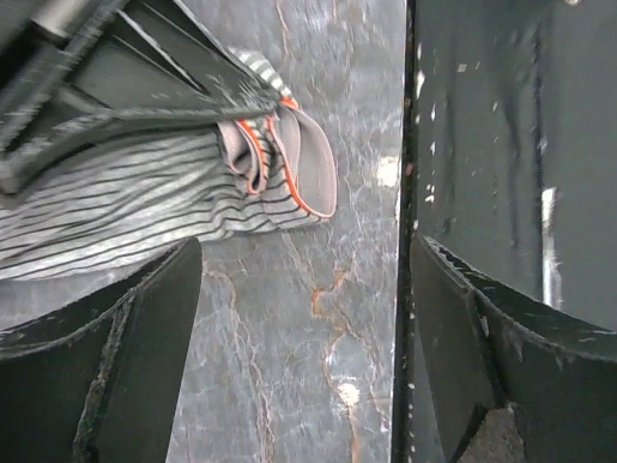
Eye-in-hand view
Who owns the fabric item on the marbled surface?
The photo doesn't show who owns it, so I can't tell.

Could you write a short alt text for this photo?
A striped grey cloth with orange-edged trim lies on a marbled grey surface, with dark gripper parts in the foreground.

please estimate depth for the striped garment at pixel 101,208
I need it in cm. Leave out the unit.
25.0

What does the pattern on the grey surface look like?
It has a marble-like pattern with pale veins and some rusty orange-brown ones.

